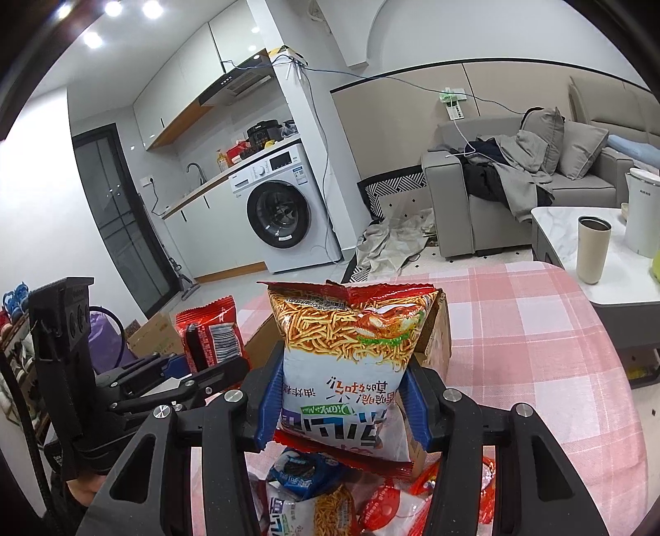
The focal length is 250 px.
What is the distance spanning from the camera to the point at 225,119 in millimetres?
1919

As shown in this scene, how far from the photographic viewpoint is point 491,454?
158 mm

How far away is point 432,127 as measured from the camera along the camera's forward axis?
1509 mm

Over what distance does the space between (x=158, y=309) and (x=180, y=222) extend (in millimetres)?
944

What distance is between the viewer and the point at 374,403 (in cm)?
8.7

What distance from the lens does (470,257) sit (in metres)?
1.25

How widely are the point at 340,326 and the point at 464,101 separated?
2.01m

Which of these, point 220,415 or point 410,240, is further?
point 410,240

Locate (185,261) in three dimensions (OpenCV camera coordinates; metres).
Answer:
(-1.783, -0.280, 2.487)

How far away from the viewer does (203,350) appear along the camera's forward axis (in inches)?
6.57

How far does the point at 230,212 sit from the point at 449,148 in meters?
1.73

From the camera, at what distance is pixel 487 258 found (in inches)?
46.74

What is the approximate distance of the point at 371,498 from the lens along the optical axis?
16.9 cm

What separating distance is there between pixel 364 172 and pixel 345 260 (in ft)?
2.58

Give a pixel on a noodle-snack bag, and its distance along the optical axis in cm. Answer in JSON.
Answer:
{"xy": [351, 363], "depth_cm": 9.0}

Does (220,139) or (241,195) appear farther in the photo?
(220,139)

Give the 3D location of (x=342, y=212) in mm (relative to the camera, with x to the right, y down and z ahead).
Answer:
(7, -474, 1578)

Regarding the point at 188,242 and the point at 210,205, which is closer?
the point at 210,205
